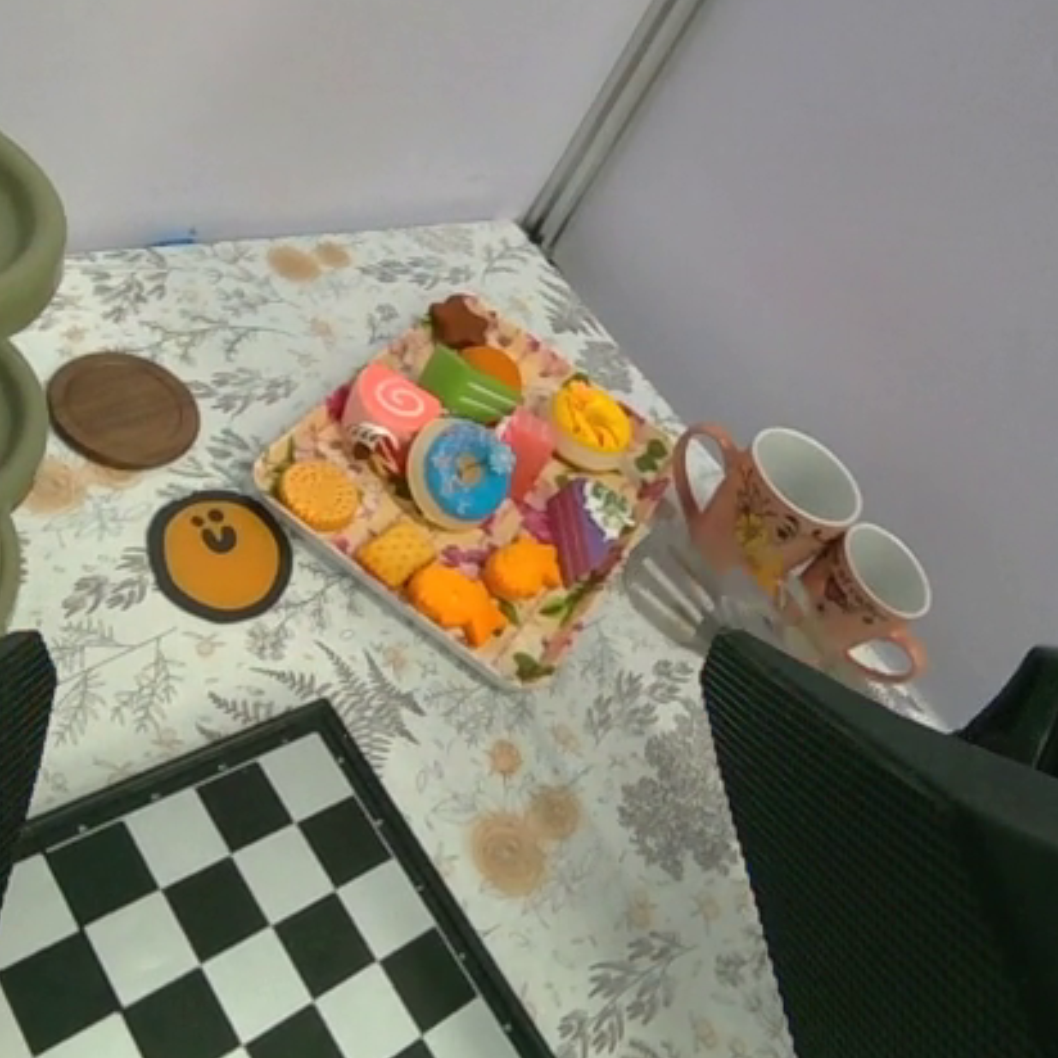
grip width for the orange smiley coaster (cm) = 8.0
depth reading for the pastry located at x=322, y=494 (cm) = 65.7
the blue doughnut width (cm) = 6.5
